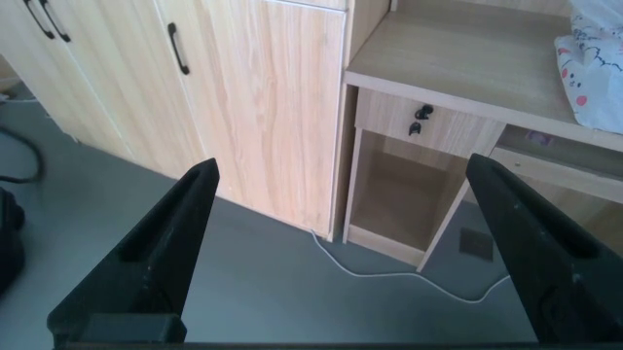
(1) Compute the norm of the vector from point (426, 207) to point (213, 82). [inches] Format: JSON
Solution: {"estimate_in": 29.9}
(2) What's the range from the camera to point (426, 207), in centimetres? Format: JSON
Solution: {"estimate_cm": 106.6}
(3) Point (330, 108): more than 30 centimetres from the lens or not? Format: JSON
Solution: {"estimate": true}
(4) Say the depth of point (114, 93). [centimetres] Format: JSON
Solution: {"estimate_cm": 97.1}
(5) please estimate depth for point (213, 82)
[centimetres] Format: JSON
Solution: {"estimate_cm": 76.5}
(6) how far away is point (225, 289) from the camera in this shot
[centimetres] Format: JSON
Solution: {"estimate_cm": 102.3}
